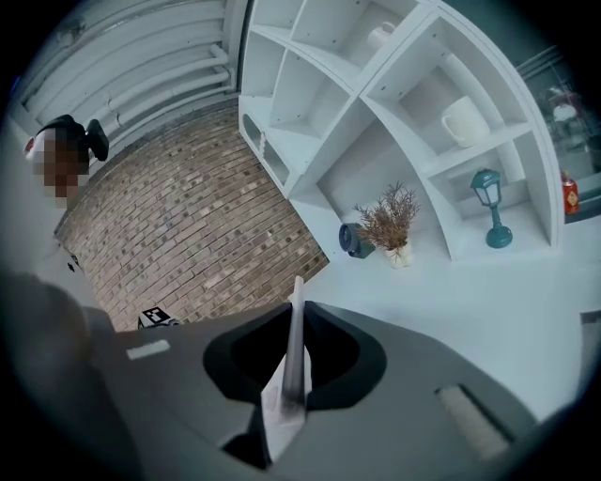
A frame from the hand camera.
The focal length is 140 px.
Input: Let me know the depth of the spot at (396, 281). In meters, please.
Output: about 0.386 m
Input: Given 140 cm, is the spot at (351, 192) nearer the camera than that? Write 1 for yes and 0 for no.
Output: 1
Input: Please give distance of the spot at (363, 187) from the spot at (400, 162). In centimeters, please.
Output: about 24.9 cm
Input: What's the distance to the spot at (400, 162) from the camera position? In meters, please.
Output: about 0.485 m
